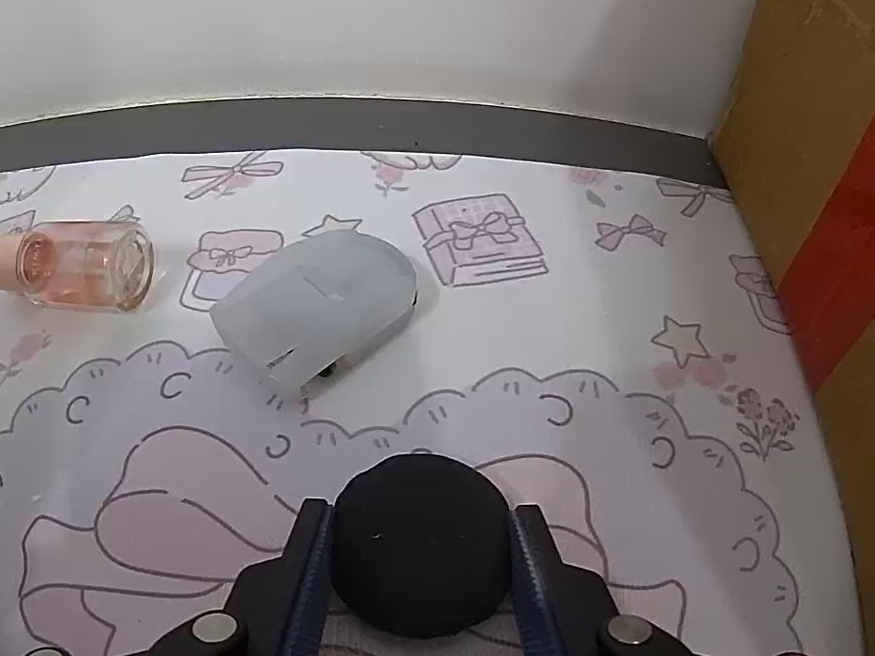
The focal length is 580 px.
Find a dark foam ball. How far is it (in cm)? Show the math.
Position in the image: (420, 556)
Edges: (421, 454), (421, 637)
Size in the image = 637 - 454 = 183 px
True size ≈ 3.9 cm
Distance = focal length × true size / size in the image = 580 × 3.9 / 183 = 12.4 cm
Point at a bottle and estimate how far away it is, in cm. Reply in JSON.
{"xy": [76, 264], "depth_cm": 14.9}
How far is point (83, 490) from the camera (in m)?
0.131
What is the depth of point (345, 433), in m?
0.143
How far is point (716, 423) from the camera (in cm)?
14.7
